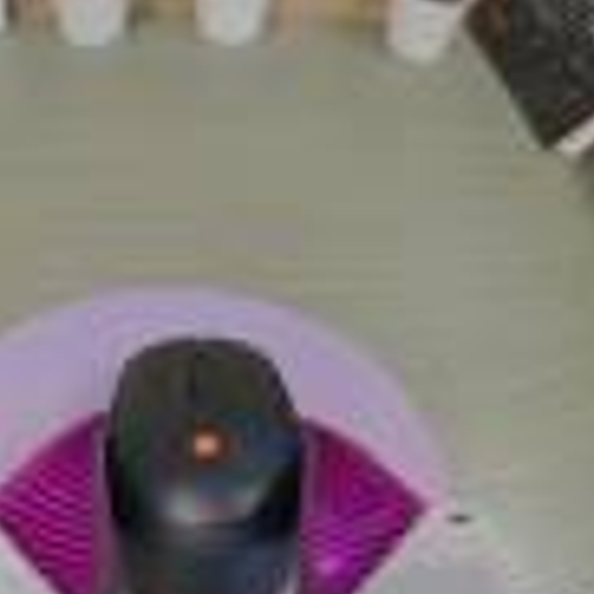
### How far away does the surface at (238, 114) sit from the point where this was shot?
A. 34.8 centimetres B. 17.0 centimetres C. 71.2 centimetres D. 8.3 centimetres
A

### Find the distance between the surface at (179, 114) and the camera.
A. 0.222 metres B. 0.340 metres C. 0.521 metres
B

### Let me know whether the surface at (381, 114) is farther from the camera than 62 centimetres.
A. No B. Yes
A

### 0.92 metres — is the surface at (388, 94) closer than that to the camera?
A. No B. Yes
B

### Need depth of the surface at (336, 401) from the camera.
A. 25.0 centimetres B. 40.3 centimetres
A

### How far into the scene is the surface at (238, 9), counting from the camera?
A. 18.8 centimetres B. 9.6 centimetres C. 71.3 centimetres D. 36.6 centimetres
D

